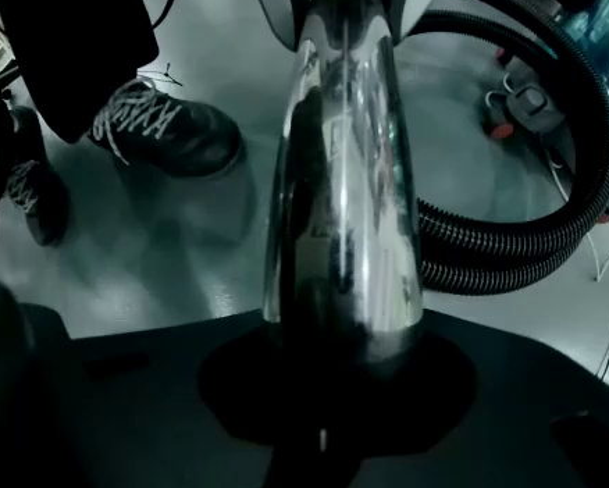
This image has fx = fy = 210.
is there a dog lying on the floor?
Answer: no, there's no dog in view.
Say the depth of the spot at pixel (497,205). Give it in inches.
Answer: The camera is 8 inches from the spot at pixel (497,205).
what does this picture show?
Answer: it's a view down past a shiny metal robot-like part toward a floor with a person's shoes and a coiled black hose.
I'd like the distance from the camera to the laced shoe located at (163,134). Give it in inches.
Answer: I'd estimate 8 inches.
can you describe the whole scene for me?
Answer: a shiny metal cylinder-like part rises from a dark base in the middle of the view, over a smooth greyish floor. someone in dark lace-up shoes is standing at the upper left, and thick black ribbed hose is coiled on the right. there's also a small grey and red object with a cable near the hose.
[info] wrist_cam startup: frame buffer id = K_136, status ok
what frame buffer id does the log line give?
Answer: the frame buffer id is K_136.
